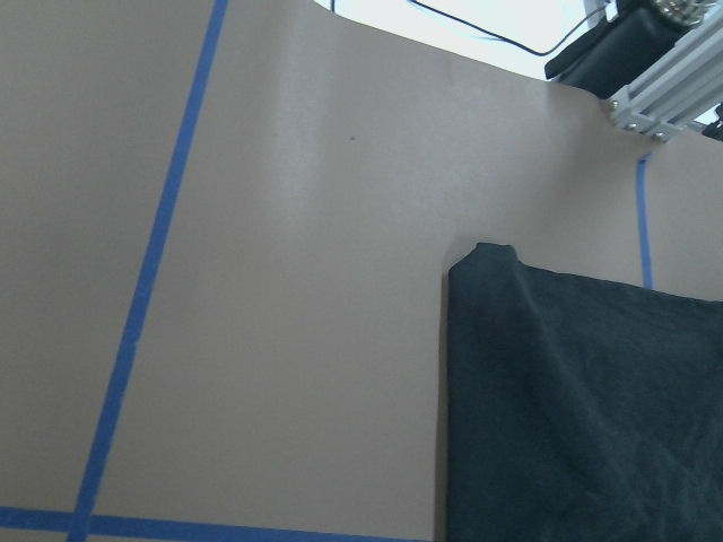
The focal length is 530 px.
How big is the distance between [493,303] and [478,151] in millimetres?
141

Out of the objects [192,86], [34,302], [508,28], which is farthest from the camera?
[508,28]

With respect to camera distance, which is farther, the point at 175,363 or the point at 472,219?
the point at 472,219

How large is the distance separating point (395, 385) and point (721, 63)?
36.4 cm

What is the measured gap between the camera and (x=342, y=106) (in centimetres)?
42.0

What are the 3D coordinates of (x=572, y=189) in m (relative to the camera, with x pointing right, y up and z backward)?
(0.186, 0.075, -0.465)

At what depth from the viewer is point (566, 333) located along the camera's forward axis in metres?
0.407

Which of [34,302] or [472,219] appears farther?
[472,219]

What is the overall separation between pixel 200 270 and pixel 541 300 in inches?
10.09

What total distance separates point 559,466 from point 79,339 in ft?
1.039

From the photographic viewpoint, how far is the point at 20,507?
0.908ft

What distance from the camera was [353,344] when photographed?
0.360m

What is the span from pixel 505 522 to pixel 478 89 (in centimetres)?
35.0

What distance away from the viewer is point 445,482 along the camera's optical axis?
0.349 meters

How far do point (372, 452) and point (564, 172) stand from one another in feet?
0.977

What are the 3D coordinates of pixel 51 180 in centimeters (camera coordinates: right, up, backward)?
(-19.8, 6.0, -33.4)

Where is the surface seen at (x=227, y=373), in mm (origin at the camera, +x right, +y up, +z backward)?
(-84, -62, -329)

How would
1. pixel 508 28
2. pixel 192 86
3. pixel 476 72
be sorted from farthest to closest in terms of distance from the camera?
pixel 508 28
pixel 476 72
pixel 192 86

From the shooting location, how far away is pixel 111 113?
1.181 feet

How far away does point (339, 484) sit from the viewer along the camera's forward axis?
328 millimetres

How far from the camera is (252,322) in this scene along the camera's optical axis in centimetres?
34.4

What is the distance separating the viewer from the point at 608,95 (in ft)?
1.669

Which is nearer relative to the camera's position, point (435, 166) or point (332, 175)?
point (332, 175)
